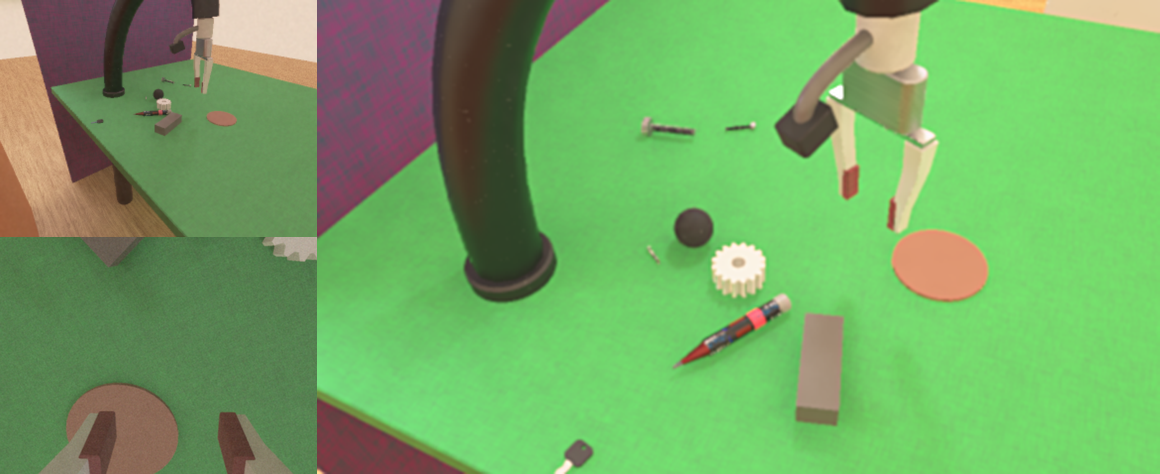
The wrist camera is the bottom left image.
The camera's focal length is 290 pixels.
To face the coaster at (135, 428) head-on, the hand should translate 0.027 m left and 0.057 m down.
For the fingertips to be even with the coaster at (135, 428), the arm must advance 0.087 m.
